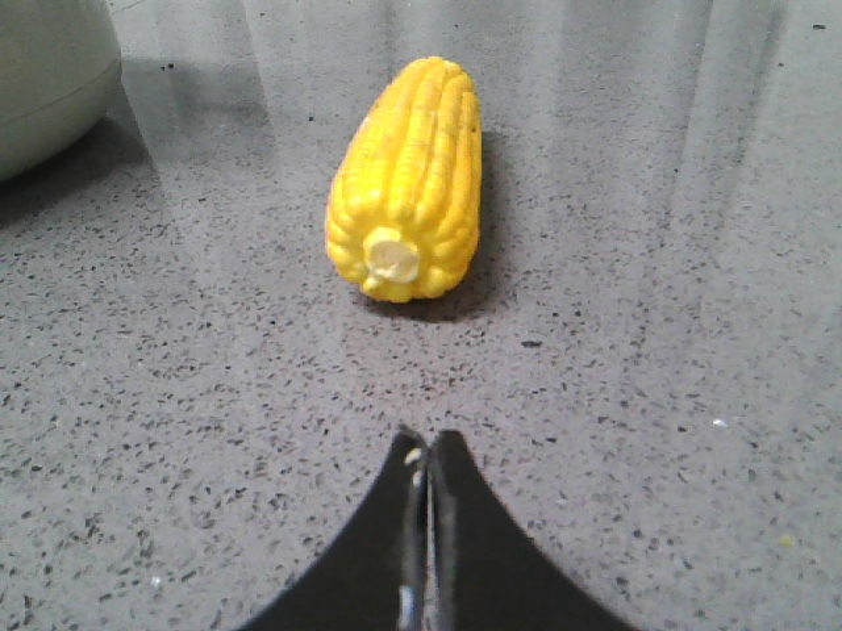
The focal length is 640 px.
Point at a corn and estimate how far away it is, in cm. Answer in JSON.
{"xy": [405, 178], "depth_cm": 19.8}
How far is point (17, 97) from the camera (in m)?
0.269
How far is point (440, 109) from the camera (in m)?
0.244
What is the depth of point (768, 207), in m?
0.270
